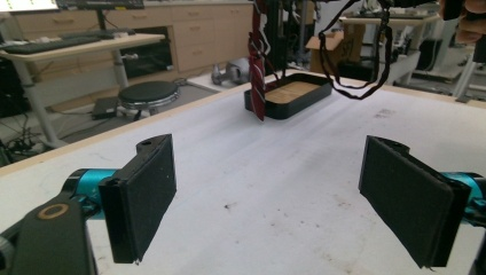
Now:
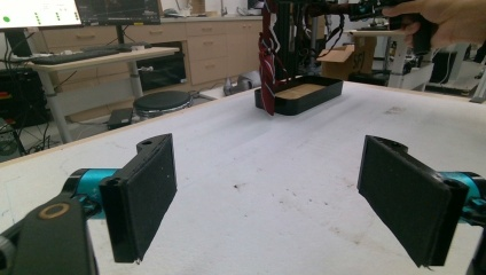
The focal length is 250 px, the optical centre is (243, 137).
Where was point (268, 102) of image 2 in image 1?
[258, 106]
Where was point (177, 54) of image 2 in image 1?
[162, 41]
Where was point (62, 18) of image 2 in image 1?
[36, 3]
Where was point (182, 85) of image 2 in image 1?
[169, 72]
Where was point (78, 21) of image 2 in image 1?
[54, 5]
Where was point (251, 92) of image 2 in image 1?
[241, 91]
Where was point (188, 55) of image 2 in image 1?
[174, 41]
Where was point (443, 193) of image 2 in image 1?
on the gripper
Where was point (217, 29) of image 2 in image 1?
[204, 13]
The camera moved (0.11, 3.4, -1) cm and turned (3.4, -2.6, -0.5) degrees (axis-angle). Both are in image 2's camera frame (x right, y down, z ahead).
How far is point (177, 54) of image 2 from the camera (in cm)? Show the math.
In image 1: (162, 41)
Lens distortion: small
With the camera's turn undone = (162, 41) rotated by (-3.4, 2.6, 0.5) degrees = (177, 58)
Disparity in y = 58 - 54 = 4 px, too small to triangulate
Depth ≈ 271.2 cm
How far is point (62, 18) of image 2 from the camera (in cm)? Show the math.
In image 1: (36, 3)
Lens distortion: small
With the camera's turn undone = (36, 3) rotated by (-3.4, 2.6, 0.5) degrees = (61, 24)
Disparity in y = 24 - 18 = 6 px, too small to triangulate
Depth ≈ 138.6 cm
